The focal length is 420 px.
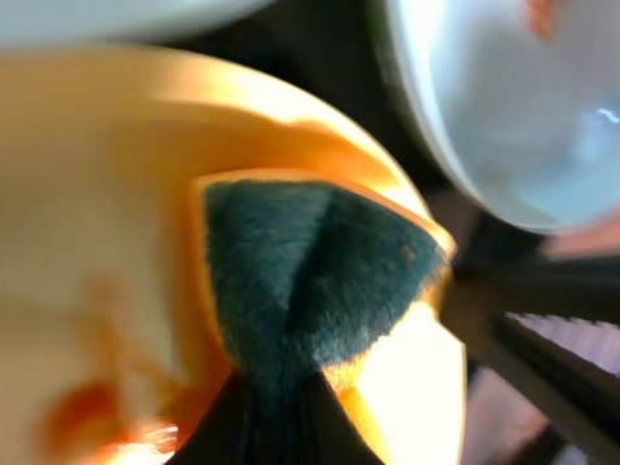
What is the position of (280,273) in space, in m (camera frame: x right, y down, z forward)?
(-0.007, 0.009, 0.094)

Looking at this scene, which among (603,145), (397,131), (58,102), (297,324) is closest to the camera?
(58,102)

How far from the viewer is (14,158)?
64mm

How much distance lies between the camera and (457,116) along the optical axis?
0.143 metres

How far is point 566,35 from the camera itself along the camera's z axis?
16.7 centimetres

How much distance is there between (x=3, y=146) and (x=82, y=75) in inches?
0.66

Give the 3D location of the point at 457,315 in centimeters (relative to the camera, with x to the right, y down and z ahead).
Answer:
(4.3, 2.5, 12.8)

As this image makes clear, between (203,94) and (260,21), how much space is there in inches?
0.93

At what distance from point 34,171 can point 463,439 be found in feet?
0.834

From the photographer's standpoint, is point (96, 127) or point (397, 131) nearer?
point (96, 127)

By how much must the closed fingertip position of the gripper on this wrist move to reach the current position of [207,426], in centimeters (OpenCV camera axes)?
(-0.7, -0.4, -3.2)

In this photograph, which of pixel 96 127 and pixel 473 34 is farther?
pixel 473 34

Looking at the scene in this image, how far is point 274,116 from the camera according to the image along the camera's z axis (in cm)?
9.2

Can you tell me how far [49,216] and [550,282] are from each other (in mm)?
115

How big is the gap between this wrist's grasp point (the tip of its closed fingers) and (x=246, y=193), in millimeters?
44

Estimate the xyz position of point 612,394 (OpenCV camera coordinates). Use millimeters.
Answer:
(79, 42, 115)

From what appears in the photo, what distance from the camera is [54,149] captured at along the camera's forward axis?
2.64 inches

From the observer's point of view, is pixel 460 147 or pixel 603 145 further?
pixel 603 145

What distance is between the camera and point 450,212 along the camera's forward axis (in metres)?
0.158

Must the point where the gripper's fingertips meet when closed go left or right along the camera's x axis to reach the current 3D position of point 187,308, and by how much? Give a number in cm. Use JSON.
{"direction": "left", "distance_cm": 1.9}

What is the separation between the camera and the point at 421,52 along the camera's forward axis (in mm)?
122

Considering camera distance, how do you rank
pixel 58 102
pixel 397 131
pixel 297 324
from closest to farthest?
pixel 58 102 < pixel 297 324 < pixel 397 131

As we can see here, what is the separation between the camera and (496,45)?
0.147 meters

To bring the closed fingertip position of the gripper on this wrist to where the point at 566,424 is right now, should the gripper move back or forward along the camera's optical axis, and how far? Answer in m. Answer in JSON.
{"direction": "forward", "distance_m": 0.022}

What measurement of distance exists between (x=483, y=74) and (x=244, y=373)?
126 mm

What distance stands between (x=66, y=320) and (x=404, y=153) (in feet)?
0.341

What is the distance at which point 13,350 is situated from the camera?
0.070 metres
